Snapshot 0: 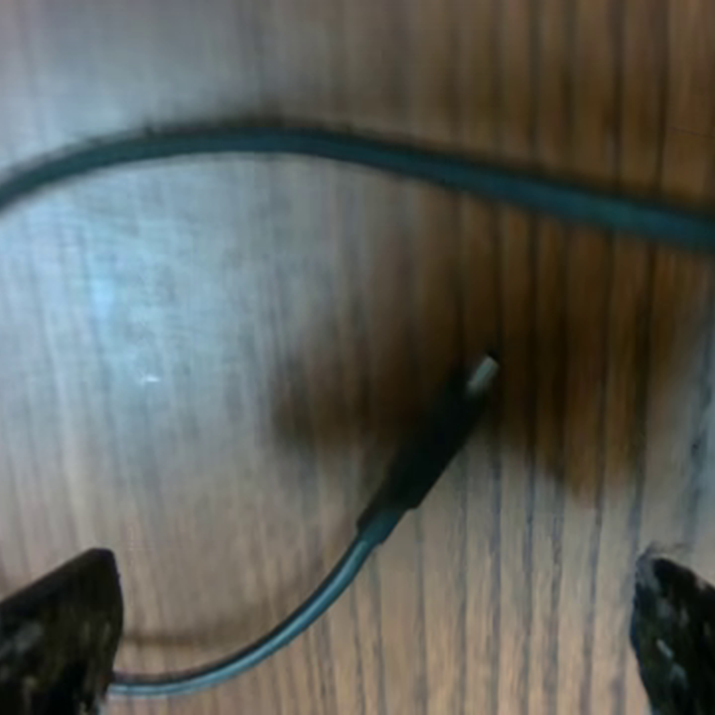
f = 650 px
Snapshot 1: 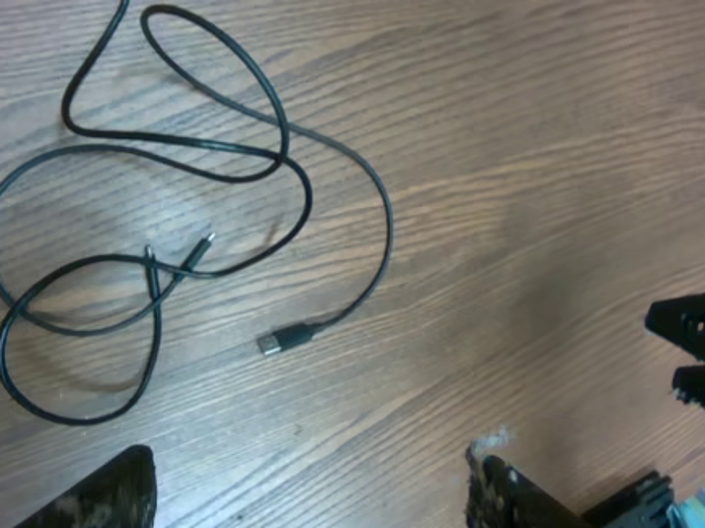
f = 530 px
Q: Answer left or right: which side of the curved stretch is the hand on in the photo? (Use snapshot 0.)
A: Left
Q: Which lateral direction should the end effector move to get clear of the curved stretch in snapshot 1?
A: Right
